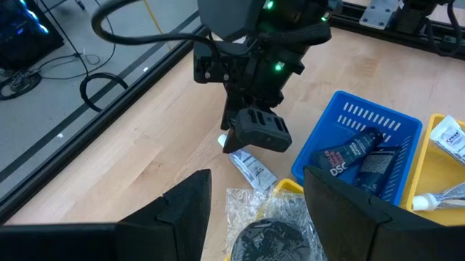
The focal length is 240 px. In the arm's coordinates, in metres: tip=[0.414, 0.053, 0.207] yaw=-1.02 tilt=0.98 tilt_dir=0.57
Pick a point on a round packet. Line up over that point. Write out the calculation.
Round packet: at (265, 235)
Going straight down, the gripper lands at: (249, 238)
Error right in the picture ~ 0.014 m
Error up in the picture ~ 0.002 m
Picture right, in the arm's axes = (cos(yaw), sin(yaw)) = (cos(-1.02), sin(-1.02)) = (0.523, -0.852)
Picture up, in the arm's axes = (-sin(yaw), cos(yaw)) = (0.852, 0.523)
Move = error right * picture right + error up * picture up = 0.014 * (0.523, -0.852) + 0.002 * (0.852, 0.523) = (0.009, -0.011) m
Target = tip + move = (0.414, 0.053) + (0.009, -0.011) = (0.423, 0.042) m
Distance to move = sqrt(0.009**2 + (-0.011)**2) = 0.014 m
Lined up before the move (within 0.02 m)? 0.014 < 0.02, so yes
